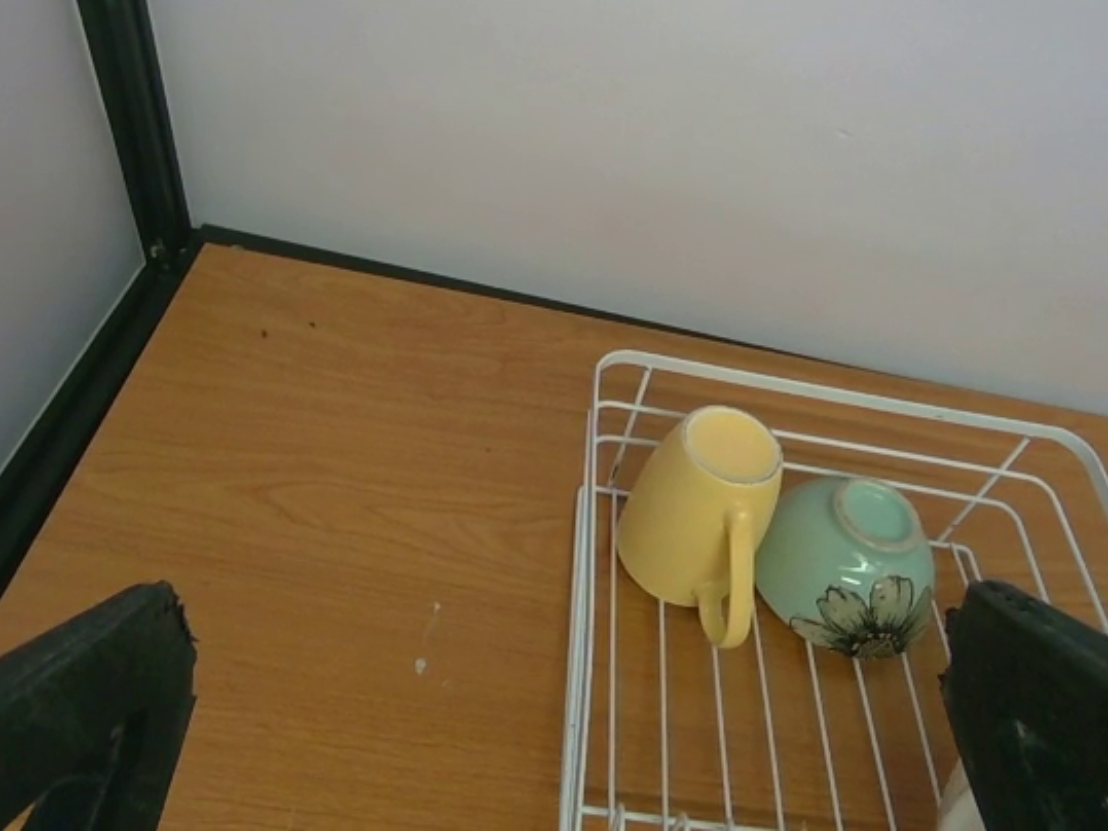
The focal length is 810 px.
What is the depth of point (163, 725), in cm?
8.9
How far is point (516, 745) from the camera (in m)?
0.42
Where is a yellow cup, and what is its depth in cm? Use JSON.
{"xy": [697, 511], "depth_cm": 42.8}
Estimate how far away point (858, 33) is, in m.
0.47
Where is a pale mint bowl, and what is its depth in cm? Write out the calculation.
Location: (843, 562)
Endpoints: (839, 651), (853, 479)
Apparent size = √((853 - 839)² + (651 - 479)²) = 173 px
True size ≈ 10.1 cm
Depth = focal length · true size / apparent size = 810 · 10.1 / 173 = 47.3 cm
